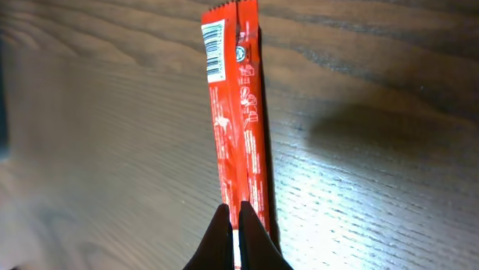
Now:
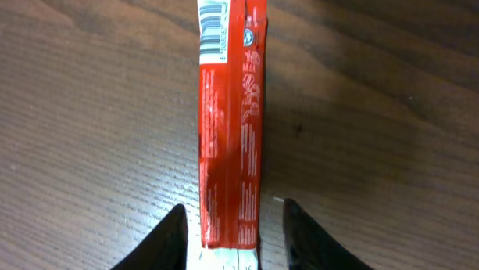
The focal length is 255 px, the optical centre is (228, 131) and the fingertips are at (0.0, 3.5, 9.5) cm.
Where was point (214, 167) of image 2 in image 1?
[227, 166]
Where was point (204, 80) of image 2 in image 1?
[211, 96]
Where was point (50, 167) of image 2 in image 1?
[141, 164]
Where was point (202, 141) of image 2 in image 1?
[216, 146]
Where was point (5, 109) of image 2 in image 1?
[114, 126]
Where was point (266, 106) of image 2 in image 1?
[268, 111]
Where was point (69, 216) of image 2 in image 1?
[156, 196]
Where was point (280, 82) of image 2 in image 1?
[278, 87]
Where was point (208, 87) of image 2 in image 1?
[214, 102]
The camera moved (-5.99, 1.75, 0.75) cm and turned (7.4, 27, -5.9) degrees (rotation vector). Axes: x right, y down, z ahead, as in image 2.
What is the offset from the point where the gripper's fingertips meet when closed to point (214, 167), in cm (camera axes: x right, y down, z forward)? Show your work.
In image 1: (227, 166)
Lens distortion: small
Without the rotation = (227, 166) rotated by (-7.4, -27, 5.9) degrees = (88, 201)
Shift in x = 88 - 214 = -126 px
Pixels from centre = 88 - 228 = -140 px
Depth = (focal length · move right - pixels from centre · move ahead) / shift = (255 · (-5.99) - (-140) · 0.75) / (-126) = (-1527.45 - (-105)) / (-126) = -1422.45 / (-126) = 11.3 cm
Right of the camera = (x - centre x) · depth / focal length = (214 - 228) · 11.3 / 255 = -0.6 cm
Down from the camera = (y - centre y) · depth / focal length = (167 - 131) · 11.3 / 255 = 1.6 cm
From the fingertips = (right, down, depth) - fingertips = (-0.6, 1.6, 11.3) - (0.0, 3.5, 9.5) = (-0.6, -1.9, 1.8) cm
If I closed now, would that point be between the fingertips? no
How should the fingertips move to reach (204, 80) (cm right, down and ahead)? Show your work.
In image 1: (211, 96)
Lens distortion: small
Without the rotation = (211, 96) rotated by (-7.4, -27, 5.9) degrees = (80, 118)
Shift in x = 80 - 204 = -124 px
Pixels from centre = 80 - 228 = -148 px
Depth = (focal length · move right - pixels from centre · move ahead) / shift = (255 · (-5.99) - (-148) · 0.75) / (-124) = (-1527.45 - (-111)) / (-124) = -1416.45 / (-124) = 11.4 cm
Right of the camera = (x - centre x) · depth / focal length = (204 - 228) · 11.4 / 255 = -1.1 cm
Down from the camera = (y - centre y) · depth / focal length = (80 - 131) · 11.4 / 255 = -2.3 cm
From the fingertips = (right, down, depth) - fingertips = (-1.1, -2.3, 11.4) - (0.0, 3.5, 9.5) = (-1.1, -5.8, 1.9) cm
If I closed now, would that point be between the fingertips? no
